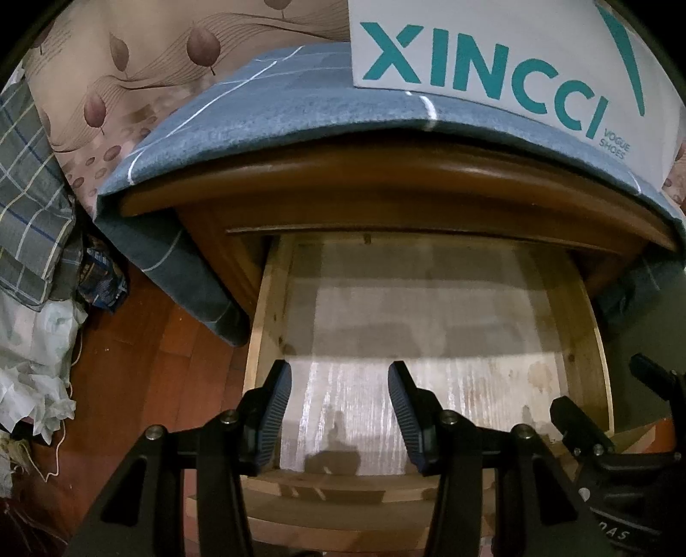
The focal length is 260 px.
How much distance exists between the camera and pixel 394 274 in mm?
314

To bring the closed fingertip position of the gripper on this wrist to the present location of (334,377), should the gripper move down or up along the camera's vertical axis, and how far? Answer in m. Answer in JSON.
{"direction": "down", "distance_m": 0.049}

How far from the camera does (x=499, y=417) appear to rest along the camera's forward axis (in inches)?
8.70

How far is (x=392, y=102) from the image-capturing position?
7.2 cm

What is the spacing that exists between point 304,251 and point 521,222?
0.838 ft

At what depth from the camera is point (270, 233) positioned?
0.184 metres

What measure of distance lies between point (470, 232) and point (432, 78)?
108 millimetres

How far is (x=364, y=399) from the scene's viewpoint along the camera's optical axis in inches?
9.69

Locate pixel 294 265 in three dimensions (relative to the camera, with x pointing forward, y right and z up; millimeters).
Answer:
(323, -56, 37)

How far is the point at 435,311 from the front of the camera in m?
0.288

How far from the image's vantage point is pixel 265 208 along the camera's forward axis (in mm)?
157

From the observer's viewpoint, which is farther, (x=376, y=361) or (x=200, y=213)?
(x=376, y=361)

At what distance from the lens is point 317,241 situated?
13.37 inches

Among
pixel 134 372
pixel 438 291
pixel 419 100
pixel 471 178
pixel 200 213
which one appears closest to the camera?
pixel 419 100

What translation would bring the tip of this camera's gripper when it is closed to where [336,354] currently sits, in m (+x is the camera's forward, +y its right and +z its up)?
(0.140, -0.003, -0.027)

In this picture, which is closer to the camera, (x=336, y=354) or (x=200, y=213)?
(x=200, y=213)

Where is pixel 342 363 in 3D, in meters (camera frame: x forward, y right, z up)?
(0.265, 0.003, -0.071)

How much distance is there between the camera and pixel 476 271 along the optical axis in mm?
310

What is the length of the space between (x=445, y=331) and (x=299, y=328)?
0.162 metres

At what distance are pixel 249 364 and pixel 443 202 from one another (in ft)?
0.605

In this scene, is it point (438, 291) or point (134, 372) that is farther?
point (134, 372)

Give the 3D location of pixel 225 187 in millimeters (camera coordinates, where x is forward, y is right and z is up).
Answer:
(105, -52, 49)

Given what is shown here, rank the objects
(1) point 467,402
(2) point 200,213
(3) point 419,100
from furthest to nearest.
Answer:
1. (1) point 467,402
2. (2) point 200,213
3. (3) point 419,100

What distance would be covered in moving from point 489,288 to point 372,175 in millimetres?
268

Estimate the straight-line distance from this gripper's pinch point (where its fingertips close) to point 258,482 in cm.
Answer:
12.7

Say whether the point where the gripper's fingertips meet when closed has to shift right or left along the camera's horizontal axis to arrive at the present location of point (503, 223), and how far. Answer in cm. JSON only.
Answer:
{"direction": "right", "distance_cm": 11.2}

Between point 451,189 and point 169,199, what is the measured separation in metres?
0.135
